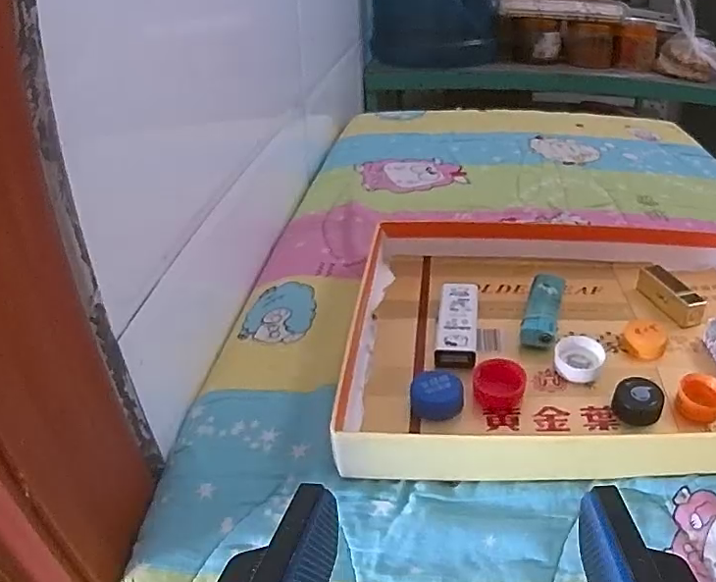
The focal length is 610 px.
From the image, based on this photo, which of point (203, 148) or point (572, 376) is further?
point (203, 148)

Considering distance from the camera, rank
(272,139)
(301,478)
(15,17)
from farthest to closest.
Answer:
1. (272,139)
2. (301,478)
3. (15,17)

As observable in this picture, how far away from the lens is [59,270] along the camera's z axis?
0.242m

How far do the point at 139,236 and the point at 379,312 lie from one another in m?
0.178

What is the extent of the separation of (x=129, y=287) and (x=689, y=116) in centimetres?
255.0

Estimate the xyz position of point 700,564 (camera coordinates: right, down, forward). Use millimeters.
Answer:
(155, 126, 226)

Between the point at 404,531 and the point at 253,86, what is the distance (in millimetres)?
374

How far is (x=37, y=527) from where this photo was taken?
0.740 feet

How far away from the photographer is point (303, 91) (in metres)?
0.665

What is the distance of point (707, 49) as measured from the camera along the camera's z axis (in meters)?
1.051

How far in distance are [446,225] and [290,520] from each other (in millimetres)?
381

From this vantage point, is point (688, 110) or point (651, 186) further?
point (688, 110)

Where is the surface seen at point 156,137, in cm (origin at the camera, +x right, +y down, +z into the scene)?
(-11.6, -8.7, 32.3)

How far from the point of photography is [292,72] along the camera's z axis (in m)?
0.611

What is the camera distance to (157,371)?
32.6 centimetres

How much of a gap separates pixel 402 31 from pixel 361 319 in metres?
0.932

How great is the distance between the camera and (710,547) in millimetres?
233

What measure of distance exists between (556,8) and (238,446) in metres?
1.108

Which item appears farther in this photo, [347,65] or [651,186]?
[347,65]

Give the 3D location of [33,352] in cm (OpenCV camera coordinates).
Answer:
(-13.6, 2.2, 22.5)

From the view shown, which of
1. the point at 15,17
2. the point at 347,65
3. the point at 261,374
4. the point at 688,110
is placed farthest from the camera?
the point at 688,110

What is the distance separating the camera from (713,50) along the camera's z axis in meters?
1.056

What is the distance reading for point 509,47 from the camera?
1.161m
